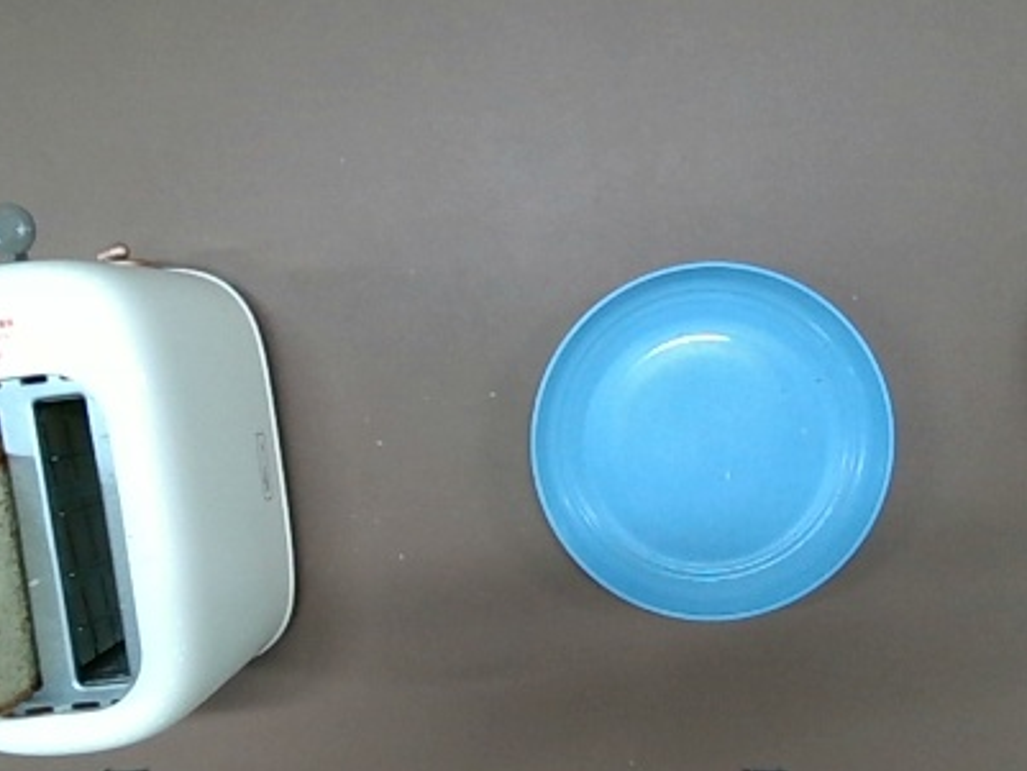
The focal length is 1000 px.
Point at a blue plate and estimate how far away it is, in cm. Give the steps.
Location: (713, 416)
Endpoints: (533, 441), (892, 441)
Size in the image = 892 - 533 = 359 px
Real size ≈ 19.5 cm
Distance from the camera = focal length · real size / size in the image = 1000 · 19.5 / 359 = 54.3 cm
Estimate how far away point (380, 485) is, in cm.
58.2
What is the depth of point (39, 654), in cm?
43.8
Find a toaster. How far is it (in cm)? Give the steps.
Location: (113, 372)
Endpoints: (56, 261), (125, 743)
Size in the image = √((125 - 56)² + (743 - 261)²) = 487 px
Real size ≈ 21.3 cm
Distance from the camera = focal length · real size / size in the image = 1000 · 21.3 / 487 = 43.7 cm
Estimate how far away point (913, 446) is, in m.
0.559
